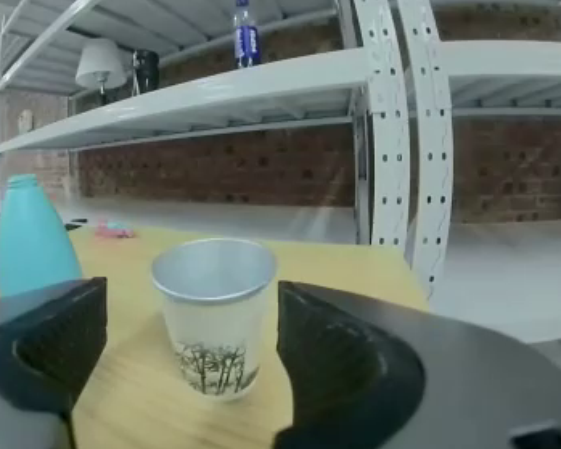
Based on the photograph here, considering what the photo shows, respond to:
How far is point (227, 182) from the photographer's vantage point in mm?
1127

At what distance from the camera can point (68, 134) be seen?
527mm

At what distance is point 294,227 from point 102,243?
1.885ft

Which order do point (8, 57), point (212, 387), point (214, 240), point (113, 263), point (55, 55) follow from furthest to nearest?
point (8, 57), point (55, 55), point (113, 263), point (214, 240), point (212, 387)

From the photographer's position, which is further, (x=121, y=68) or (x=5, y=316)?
(x=121, y=68)

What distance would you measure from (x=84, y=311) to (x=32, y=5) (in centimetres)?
170.6

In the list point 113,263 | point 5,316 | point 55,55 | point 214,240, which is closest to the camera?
point 5,316

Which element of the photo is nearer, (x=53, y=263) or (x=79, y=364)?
(x=79, y=364)

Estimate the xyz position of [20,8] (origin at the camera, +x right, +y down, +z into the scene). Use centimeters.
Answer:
(-130.6, -111.4, 44.4)

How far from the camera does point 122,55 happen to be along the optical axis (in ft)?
2.578

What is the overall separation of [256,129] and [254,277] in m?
0.909

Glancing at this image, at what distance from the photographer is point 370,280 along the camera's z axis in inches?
12.02

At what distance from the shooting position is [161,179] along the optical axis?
1.222 m

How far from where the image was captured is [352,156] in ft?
3.174

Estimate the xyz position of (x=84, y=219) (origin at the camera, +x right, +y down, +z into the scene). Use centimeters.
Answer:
(-82.1, 2.1, 82.6)

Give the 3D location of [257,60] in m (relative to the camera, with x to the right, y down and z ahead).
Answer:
(-0.029, -0.356, 0.463)

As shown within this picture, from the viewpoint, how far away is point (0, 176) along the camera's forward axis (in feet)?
2.756

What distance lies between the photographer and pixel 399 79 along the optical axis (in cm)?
31.0

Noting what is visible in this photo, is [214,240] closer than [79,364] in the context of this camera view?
No

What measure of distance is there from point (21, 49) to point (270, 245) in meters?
3.824

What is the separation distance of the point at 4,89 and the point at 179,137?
4.086ft

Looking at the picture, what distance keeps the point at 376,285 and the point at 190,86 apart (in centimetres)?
43.0

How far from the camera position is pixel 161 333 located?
0.650 feet
